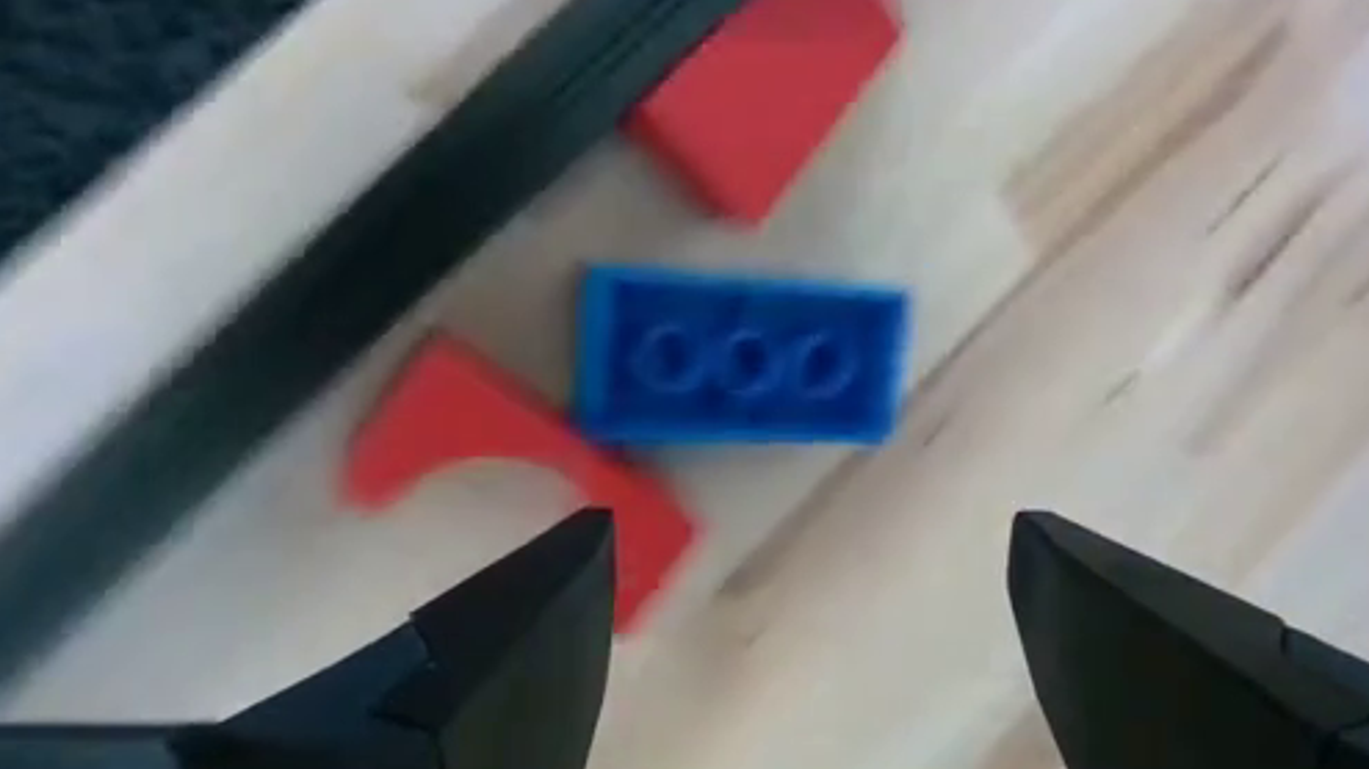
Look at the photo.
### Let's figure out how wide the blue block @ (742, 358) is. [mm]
32 mm.

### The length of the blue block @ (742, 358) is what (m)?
0.068 m.

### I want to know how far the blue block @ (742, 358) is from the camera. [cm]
17.6 cm.

